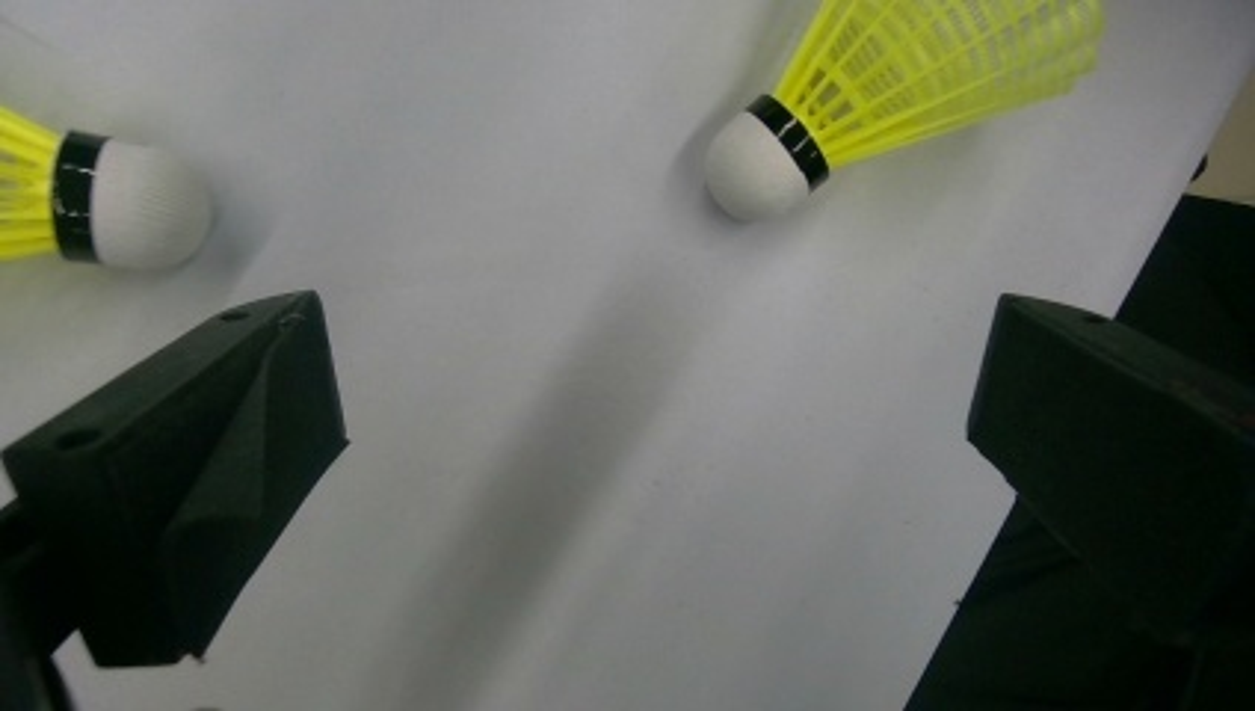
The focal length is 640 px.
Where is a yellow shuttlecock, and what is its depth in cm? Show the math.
Location: (102, 199)
Edge pixels: (96, 262), (107, 141)
Size in pixels = sqrt((107 - 96)^2 + (262 - 141)^2) = 121 px
Physical size ≈ 2.4 cm
Depth = focal length * physical size / size in pixels = 640 * 2.4 / 121 = 12.7 cm
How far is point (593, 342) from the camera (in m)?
0.166
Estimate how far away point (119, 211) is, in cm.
12.3
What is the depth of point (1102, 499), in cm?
6.9
